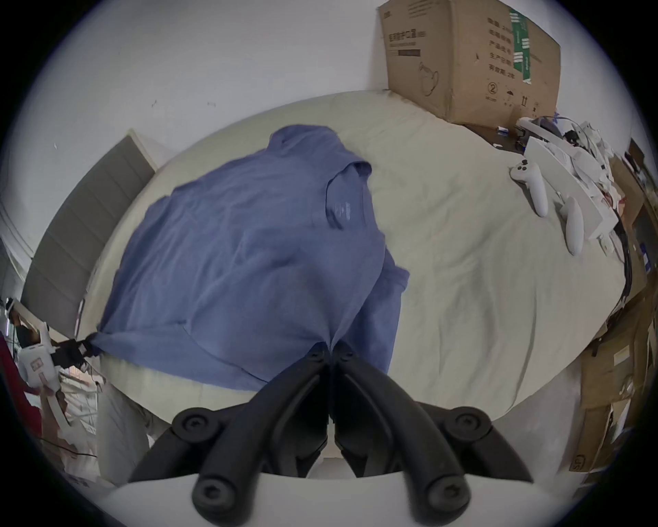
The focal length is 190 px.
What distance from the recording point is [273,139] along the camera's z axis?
39.2 centimetres

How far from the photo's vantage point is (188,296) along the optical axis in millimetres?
220

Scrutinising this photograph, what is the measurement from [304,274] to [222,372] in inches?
5.46

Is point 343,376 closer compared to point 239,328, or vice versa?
point 343,376

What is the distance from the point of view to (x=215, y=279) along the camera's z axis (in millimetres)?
224

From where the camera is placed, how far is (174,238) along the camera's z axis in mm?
304

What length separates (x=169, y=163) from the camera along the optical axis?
0.77 metres

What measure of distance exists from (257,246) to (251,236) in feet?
0.07

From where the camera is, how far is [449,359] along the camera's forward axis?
13.3 centimetres

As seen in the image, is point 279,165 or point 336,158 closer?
point 336,158

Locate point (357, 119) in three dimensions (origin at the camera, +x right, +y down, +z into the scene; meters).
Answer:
(0.078, -0.391, 0.431)

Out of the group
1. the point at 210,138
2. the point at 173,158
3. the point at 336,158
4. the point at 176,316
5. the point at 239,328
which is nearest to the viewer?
the point at 239,328

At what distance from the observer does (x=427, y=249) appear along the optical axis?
7.65 inches

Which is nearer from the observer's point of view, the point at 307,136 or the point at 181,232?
the point at 181,232

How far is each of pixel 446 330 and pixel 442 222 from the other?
0.430ft

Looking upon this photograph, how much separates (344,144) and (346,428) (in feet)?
1.41

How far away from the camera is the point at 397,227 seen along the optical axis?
0.22 m

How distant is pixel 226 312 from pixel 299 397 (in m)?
0.17

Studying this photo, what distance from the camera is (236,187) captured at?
0.33 metres

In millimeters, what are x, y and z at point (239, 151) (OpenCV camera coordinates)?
(-256, -320, 460)

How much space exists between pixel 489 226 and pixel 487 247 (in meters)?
0.04

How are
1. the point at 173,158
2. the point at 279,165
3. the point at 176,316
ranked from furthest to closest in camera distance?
1. the point at 173,158
2. the point at 279,165
3. the point at 176,316

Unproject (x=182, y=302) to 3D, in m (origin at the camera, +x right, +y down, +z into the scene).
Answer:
(-0.201, 0.053, 0.216)
